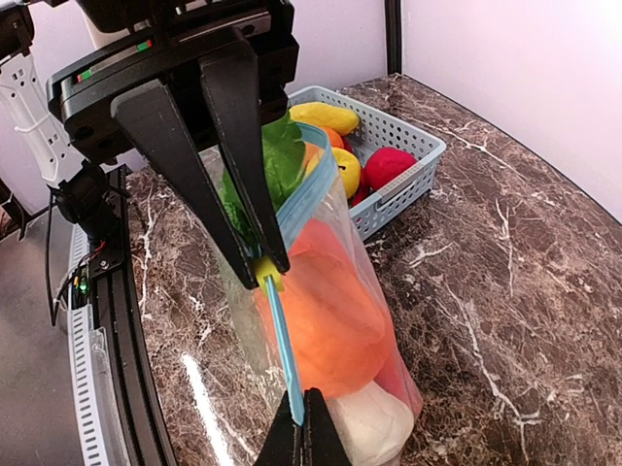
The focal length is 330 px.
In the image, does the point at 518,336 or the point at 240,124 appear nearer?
the point at 240,124

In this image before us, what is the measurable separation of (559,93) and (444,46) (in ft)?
0.96

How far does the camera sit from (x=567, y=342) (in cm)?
28.9

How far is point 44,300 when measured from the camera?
1.442 feet

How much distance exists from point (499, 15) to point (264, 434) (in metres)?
0.74

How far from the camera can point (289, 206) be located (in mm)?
145

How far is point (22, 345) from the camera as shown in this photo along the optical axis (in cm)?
38.5

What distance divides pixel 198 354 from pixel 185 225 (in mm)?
220

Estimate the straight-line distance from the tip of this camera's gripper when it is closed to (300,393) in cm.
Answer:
1.0

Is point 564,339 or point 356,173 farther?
point 356,173

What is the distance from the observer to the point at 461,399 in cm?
28.2

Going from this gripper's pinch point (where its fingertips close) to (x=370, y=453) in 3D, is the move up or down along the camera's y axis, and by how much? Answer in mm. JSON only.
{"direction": "down", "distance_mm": 66}

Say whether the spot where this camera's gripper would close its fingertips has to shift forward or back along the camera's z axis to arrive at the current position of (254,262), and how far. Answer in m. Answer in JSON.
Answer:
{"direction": "forward", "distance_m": 0.022}

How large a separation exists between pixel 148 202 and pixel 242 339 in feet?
1.13

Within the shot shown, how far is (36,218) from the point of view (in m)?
0.60

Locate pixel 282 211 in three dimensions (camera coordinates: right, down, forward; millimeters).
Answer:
(-8, -10, 143)

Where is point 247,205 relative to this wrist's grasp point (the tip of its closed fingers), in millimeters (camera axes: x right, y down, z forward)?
(-18, -61, 14)

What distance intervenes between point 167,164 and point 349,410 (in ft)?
0.47

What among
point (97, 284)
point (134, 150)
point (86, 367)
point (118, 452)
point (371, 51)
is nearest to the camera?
point (118, 452)

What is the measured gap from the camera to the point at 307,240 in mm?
154

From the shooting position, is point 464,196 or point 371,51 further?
point 371,51

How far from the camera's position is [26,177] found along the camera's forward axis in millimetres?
558

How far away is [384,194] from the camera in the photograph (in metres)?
0.37

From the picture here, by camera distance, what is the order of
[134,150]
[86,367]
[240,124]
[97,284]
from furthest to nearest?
[134,150] → [97,284] → [86,367] → [240,124]

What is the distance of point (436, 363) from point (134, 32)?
36.4 cm

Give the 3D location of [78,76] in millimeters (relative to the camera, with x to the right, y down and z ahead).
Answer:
(-80, -57, 92)

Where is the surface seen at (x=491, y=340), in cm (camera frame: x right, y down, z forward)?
(21.0, 11.8, 31.6)
